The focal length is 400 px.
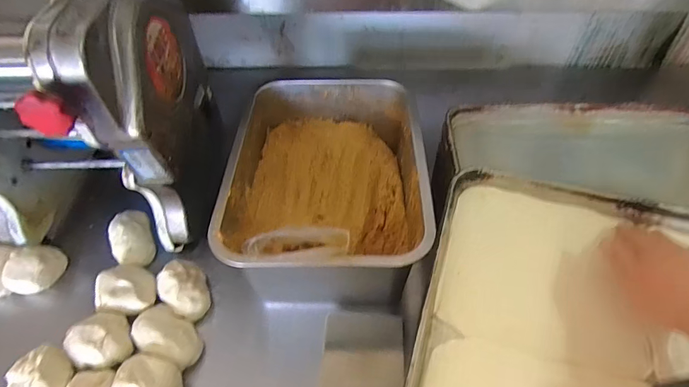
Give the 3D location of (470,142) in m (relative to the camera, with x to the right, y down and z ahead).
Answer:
(0.186, -0.076, 0.595)

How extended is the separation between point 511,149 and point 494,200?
0.586 feet

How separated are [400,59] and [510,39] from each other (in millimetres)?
252

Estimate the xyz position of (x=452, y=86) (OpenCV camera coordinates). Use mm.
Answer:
(238, -238, 889)

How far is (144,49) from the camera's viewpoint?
43.6 centimetres

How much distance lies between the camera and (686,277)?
0.312m

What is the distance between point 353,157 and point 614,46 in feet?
2.310

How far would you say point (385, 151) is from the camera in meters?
0.689

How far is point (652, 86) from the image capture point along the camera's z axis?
3.187 feet

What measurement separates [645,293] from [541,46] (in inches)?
29.96

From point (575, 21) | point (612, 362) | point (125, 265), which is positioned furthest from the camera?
point (575, 21)

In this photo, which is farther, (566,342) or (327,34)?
(327,34)

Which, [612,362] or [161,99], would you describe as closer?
[612,362]

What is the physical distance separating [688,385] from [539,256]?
6.72 inches

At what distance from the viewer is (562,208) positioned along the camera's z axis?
0.453 m

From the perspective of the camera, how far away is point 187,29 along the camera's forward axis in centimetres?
54.4

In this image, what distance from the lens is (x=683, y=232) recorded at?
1.417 ft

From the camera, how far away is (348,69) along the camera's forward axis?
3.297 feet

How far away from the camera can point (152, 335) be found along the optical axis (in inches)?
20.39

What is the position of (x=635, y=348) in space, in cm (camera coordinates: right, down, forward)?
(25.5, 13.6, 35.2)

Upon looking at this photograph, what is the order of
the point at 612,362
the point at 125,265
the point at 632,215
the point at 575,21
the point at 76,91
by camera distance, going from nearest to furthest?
the point at 612,362, the point at 76,91, the point at 632,215, the point at 125,265, the point at 575,21

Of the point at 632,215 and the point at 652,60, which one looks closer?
the point at 632,215

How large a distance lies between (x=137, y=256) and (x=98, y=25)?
350 mm
